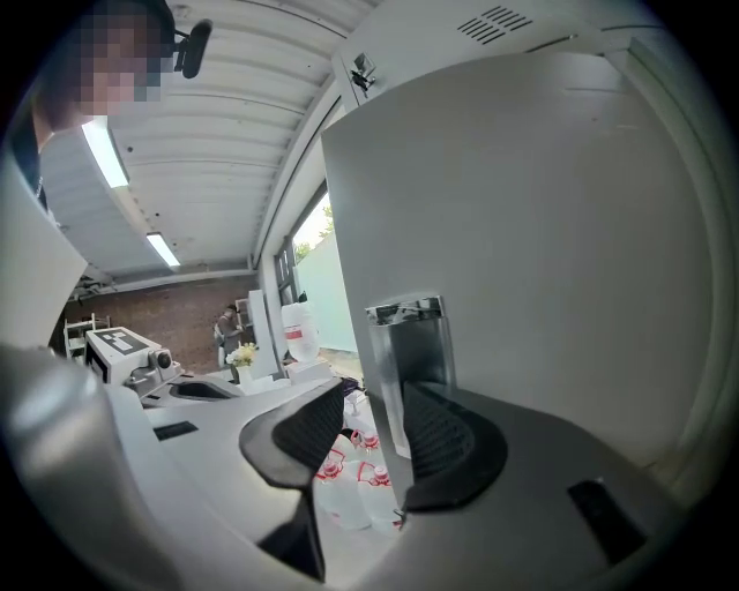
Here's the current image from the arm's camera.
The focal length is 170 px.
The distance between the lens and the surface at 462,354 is 9.1 cm.
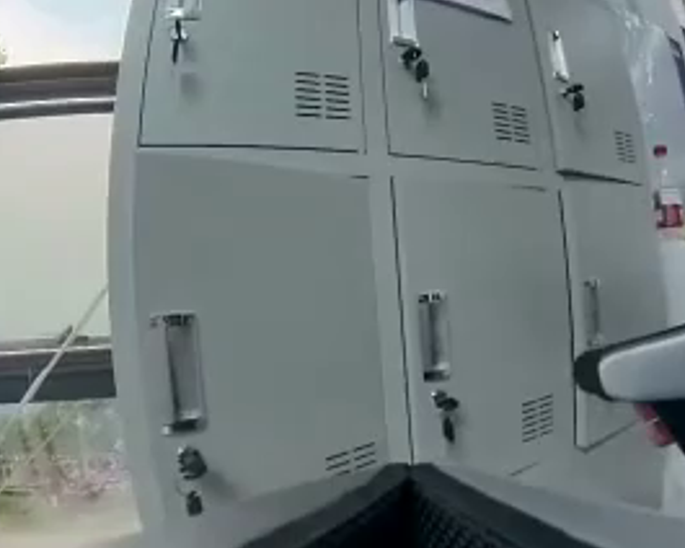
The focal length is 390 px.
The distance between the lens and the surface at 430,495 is 9.5 cm.
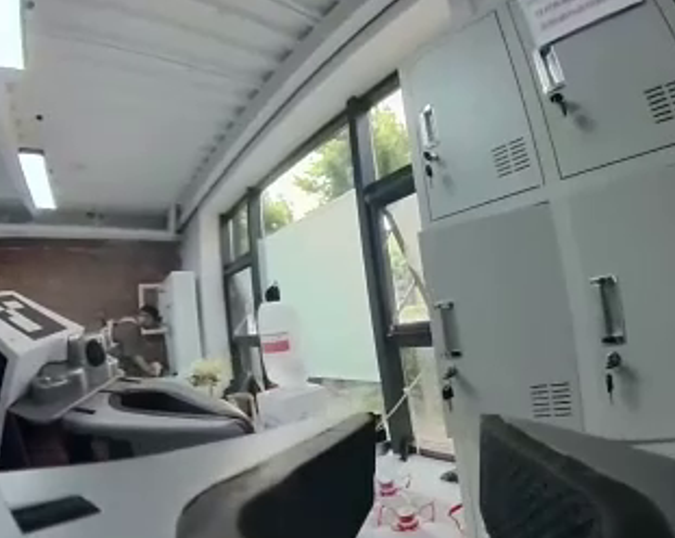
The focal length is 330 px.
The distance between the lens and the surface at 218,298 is 407.0 cm.
